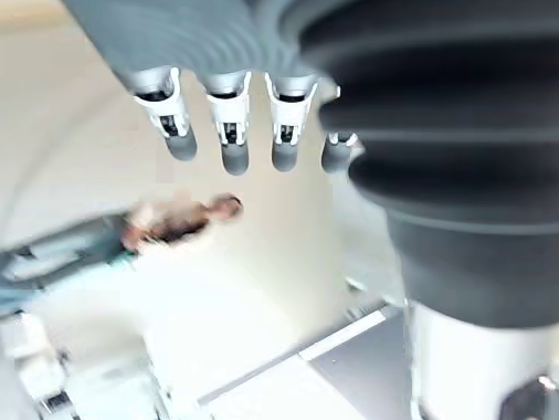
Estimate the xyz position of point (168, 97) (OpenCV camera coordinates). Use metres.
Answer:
(-0.041, -0.041, 0.122)

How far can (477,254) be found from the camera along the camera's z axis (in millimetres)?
75

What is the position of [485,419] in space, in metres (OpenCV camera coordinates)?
(0.068, 0.070, 0.112)

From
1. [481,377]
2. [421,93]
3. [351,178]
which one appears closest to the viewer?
[421,93]

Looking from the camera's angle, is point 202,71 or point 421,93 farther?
point 202,71

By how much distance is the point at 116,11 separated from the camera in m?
0.075

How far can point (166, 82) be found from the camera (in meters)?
0.111

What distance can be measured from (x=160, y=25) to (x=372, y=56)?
5.1cm

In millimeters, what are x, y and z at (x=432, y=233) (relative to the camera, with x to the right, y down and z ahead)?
(33, 5, 73)

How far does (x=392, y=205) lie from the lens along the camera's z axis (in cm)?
7.3

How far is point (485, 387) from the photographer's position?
0.107 m

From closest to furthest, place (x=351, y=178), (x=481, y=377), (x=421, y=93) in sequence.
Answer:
(x=421, y=93) < (x=351, y=178) < (x=481, y=377)

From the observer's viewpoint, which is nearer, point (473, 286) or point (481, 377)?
point (473, 286)

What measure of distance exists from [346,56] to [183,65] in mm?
51

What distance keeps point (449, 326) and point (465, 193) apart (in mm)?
34

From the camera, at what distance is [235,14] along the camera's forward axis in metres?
0.073

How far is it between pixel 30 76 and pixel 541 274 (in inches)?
101.77

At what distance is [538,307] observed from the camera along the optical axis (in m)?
0.071

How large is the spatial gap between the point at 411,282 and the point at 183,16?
0.277 ft

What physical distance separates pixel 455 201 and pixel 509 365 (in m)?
0.044

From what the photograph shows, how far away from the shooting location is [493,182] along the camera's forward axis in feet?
0.202

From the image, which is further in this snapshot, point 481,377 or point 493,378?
point 481,377

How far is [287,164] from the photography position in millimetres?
185
